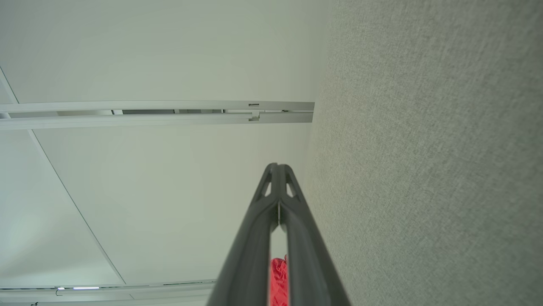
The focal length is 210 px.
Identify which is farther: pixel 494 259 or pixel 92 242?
pixel 92 242

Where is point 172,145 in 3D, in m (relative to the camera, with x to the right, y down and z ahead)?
(-0.354, -0.026, 0.747)

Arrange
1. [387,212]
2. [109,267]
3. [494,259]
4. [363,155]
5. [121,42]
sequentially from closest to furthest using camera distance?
[494,259]
[387,212]
[363,155]
[121,42]
[109,267]

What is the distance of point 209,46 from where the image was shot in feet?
2.00

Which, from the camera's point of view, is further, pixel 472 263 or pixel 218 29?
pixel 218 29

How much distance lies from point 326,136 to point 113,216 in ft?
3.19

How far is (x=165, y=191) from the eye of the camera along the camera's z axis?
0.83 metres

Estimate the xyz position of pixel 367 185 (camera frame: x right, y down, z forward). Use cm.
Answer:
(9.8, 3.3, 21.1)

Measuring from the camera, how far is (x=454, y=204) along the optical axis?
4.86 inches

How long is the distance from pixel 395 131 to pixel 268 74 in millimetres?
556

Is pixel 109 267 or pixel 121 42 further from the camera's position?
pixel 109 267

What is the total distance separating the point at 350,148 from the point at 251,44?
1.676 ft

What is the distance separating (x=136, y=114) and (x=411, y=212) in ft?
2.56

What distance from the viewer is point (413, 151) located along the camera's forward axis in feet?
0.50

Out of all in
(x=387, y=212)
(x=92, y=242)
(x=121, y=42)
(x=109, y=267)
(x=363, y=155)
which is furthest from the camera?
(x=109, y=267)

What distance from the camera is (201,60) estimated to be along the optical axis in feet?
2.06

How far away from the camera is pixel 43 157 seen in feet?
2.27

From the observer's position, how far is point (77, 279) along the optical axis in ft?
3.41

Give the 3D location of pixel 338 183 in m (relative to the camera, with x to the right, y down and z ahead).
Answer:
(0.089, 0.041, 0.277)

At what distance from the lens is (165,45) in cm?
59.9

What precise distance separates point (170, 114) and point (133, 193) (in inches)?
14.91

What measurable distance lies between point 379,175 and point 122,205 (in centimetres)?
98.2

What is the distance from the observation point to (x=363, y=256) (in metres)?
0.22
